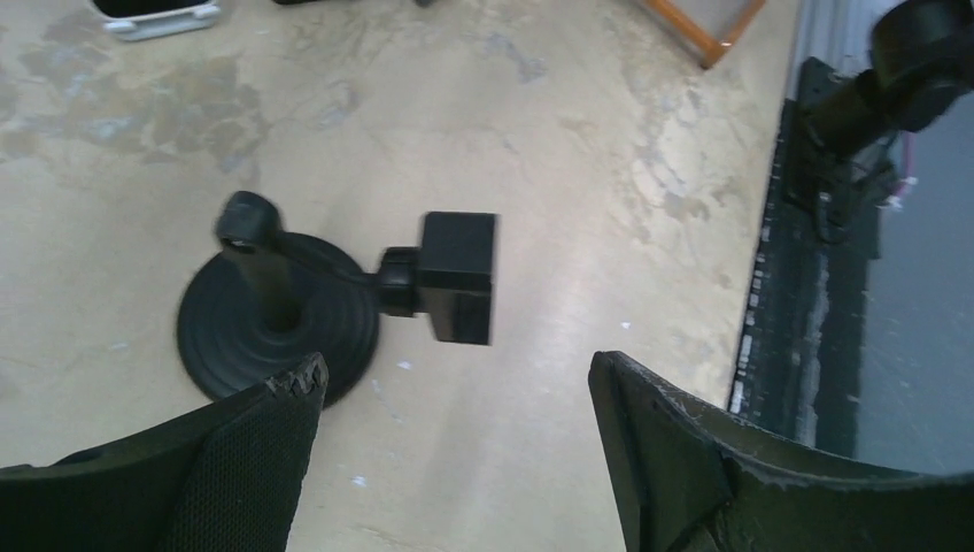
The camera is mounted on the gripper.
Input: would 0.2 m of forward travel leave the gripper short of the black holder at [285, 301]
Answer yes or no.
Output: No.
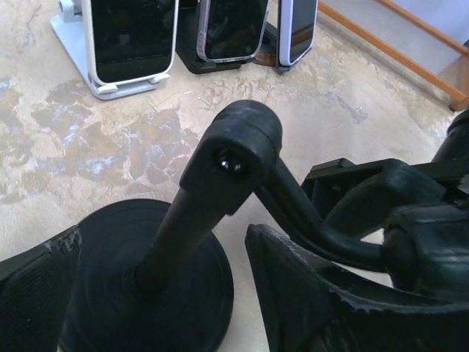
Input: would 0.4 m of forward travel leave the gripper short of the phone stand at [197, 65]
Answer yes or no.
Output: No.
